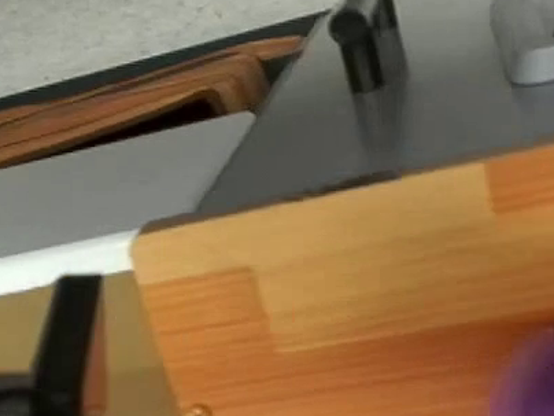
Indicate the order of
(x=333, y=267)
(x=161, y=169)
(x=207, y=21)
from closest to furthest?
(x=333, y=267) → (x=161, y=169) → (x=207, y=21)

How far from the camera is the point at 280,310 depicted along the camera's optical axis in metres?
0.302

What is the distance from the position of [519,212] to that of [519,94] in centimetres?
9.7

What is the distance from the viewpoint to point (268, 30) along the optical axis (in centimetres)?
82.0

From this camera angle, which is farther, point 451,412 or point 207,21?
point 207,21

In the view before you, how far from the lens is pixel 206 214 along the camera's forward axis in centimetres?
30.3

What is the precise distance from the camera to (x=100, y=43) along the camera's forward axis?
89.7 cm

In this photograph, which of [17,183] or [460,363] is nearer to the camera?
[460,363]

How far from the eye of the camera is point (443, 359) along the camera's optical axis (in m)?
0.298

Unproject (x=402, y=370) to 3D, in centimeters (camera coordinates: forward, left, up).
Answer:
(30.1, -3.7, -4.8)

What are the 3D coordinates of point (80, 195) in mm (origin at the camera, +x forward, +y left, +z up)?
(386, 77, 5)

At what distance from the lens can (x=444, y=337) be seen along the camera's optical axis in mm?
295

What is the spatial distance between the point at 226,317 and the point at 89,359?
17.7 centimetres

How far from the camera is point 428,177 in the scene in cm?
28.1

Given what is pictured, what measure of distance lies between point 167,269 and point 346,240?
5.5cm

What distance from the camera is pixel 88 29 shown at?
89.5 cm

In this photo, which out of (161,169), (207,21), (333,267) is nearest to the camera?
(333,267)

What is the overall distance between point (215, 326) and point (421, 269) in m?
0.065

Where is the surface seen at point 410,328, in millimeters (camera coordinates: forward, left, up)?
(296, -38, -35)

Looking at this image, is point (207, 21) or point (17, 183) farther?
point (207, 21)

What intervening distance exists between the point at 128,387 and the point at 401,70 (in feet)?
0.621

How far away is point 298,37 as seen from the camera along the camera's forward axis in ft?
2.617

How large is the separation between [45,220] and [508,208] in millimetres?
172
